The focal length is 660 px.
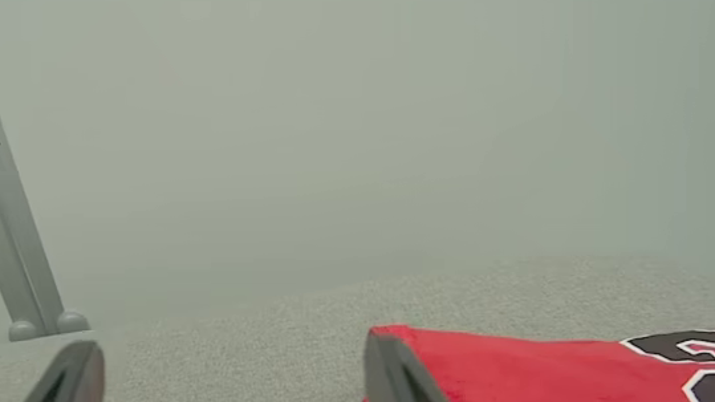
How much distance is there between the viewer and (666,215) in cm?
93.1

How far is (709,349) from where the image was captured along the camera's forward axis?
33.2cm

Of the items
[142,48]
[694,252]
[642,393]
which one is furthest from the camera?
[694,252]

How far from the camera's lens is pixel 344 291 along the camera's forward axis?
1.659 ft

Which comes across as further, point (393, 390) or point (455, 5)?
point (455, 5)

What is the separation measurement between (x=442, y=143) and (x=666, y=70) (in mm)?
263

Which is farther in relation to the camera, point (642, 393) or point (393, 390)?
point (642, 393)

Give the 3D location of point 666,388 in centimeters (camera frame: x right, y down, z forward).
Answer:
(13.0, 8.1, 30.2)

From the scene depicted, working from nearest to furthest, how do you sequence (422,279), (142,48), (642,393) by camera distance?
(642,393) < (422,279) < (142,48)

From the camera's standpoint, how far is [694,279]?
0.50m

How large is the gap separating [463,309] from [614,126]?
1.659 feet

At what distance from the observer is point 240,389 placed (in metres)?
0.37

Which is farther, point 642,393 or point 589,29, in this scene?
point 589,29

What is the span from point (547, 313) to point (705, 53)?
558 millimetres

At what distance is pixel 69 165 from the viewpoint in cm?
74.9

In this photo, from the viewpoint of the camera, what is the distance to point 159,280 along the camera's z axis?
32.06 inches

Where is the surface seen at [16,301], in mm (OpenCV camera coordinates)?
(-440, 126, 784)

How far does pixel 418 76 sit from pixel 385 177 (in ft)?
0.39

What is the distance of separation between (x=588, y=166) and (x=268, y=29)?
42.3 cm

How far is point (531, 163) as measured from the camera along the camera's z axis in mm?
872

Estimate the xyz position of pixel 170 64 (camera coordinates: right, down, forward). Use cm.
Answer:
(-20.8, -15.5, 74.2)

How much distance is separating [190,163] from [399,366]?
71.0 cm

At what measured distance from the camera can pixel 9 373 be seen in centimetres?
41.8
